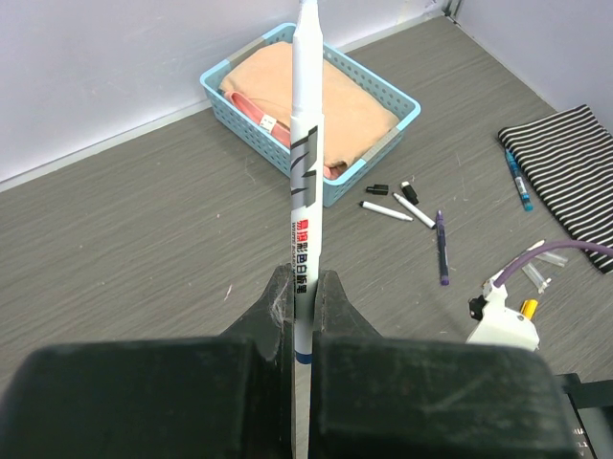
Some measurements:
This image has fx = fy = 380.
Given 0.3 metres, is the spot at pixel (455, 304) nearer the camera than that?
Nope.
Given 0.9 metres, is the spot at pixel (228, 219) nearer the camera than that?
Yep.
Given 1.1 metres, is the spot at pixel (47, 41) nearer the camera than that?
Yep.
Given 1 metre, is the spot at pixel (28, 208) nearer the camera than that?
Yep.
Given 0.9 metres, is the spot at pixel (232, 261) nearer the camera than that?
Yep.
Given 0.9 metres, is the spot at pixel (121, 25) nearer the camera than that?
Yep.
